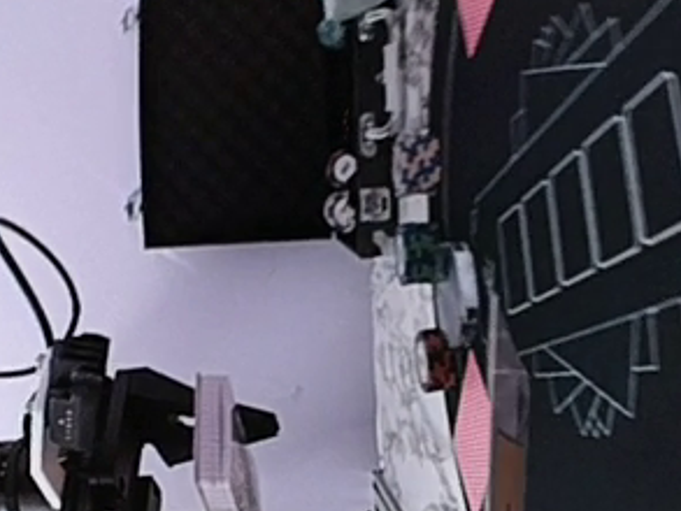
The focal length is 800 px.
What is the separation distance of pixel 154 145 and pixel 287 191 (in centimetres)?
15.4

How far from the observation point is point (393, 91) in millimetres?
611

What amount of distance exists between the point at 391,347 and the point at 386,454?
0.448 feet

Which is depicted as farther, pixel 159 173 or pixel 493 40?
pixel 159 173

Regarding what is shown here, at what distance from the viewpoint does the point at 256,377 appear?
0.896 m

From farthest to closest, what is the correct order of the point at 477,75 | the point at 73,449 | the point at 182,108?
the point at 182,108 → the point at 477,75 → the point at 73,449

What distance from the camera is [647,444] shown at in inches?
9.26

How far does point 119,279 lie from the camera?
0.876 meters

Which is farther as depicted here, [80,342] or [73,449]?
[73,449]

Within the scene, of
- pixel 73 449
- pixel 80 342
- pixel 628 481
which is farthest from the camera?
pixel 73 449

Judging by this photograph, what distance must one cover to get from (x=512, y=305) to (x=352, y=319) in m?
0.540

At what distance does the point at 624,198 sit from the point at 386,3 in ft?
1.465

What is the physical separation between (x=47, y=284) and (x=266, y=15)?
14.84 inches

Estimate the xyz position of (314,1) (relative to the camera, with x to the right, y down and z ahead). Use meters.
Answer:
(-0.033, -0.273, 0.840)

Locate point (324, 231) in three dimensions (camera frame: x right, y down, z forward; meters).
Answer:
(-0.017, -0.026, 0.866)

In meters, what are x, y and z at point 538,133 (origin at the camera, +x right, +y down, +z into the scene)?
(0.081, -0.052, 0.325)

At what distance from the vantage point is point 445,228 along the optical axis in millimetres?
497

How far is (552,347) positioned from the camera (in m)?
0.318

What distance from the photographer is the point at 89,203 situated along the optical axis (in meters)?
0.869

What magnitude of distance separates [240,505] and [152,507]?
0.075 meters

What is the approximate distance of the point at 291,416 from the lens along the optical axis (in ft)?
2.951

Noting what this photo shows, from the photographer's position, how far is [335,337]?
0.901 meters

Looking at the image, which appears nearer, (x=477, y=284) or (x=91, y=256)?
(x=477, y=284)
